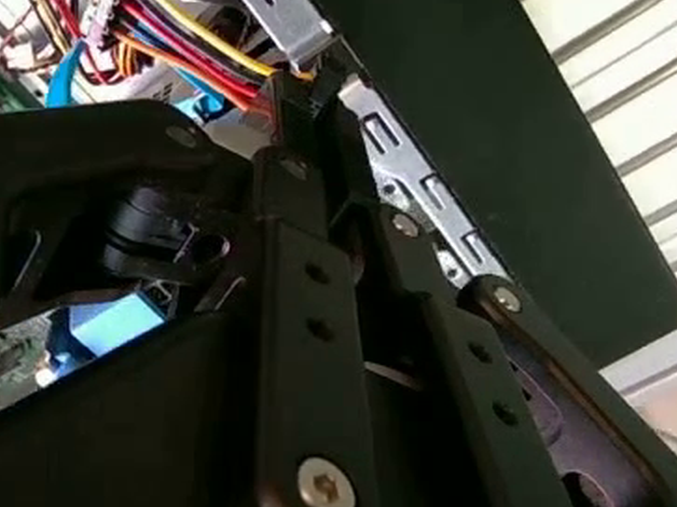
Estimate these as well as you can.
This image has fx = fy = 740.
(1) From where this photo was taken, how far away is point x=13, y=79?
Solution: About 32.0 cm.
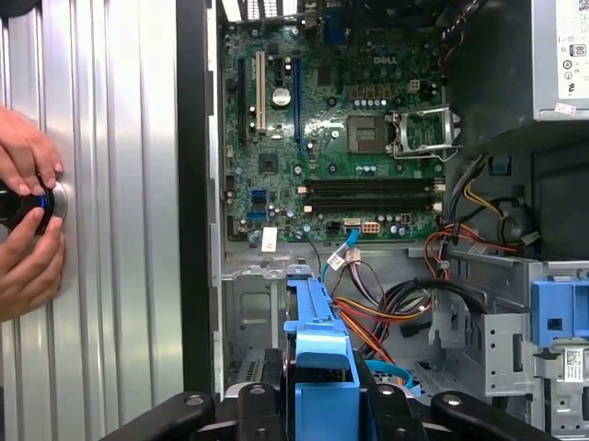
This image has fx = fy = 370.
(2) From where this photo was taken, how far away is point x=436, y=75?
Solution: About 40.7 cm.
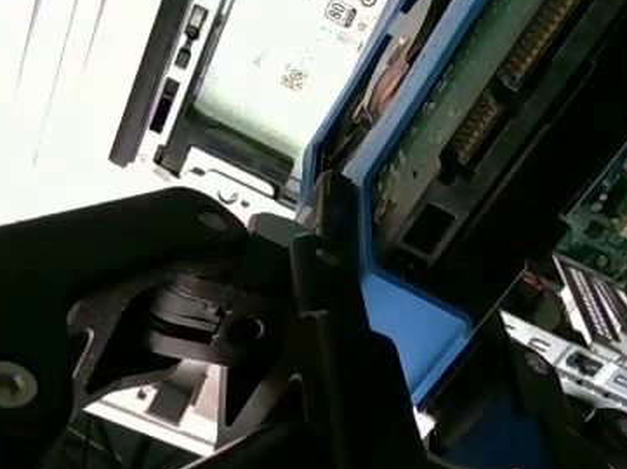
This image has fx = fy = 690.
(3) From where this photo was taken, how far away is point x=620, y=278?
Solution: About 49.4 cm.
